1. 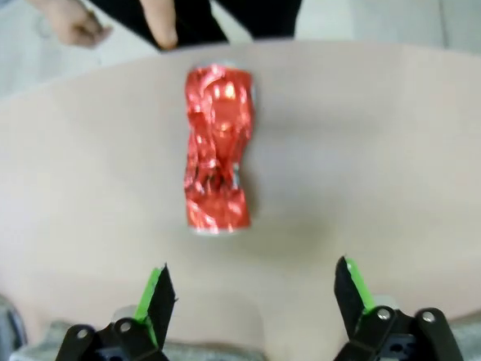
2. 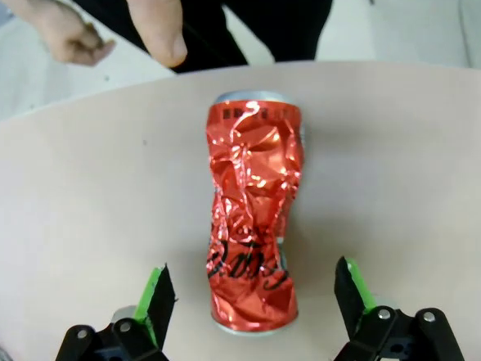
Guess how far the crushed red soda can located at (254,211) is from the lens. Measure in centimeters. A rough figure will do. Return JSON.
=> {"result_cm": 15}
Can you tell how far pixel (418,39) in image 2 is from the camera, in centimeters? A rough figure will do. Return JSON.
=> {"result_cm": 95}
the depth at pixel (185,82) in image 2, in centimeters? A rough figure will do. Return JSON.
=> {"result_cm": 20}
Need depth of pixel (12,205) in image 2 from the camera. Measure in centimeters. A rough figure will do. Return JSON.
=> {"result_cm": 24}
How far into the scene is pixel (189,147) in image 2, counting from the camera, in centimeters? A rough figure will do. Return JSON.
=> {"result_cm": 20}
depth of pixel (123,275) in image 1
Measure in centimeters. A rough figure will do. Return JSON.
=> {"result_cm": 28}
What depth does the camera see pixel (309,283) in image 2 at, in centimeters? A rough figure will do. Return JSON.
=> {"result_cm": 18}
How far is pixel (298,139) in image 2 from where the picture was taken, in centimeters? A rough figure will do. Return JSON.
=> {"result_cm": 15}
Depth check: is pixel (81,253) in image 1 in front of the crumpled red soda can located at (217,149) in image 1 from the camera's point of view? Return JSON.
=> {"result": false}
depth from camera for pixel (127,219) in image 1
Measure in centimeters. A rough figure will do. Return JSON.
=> {"result_cm": 27}
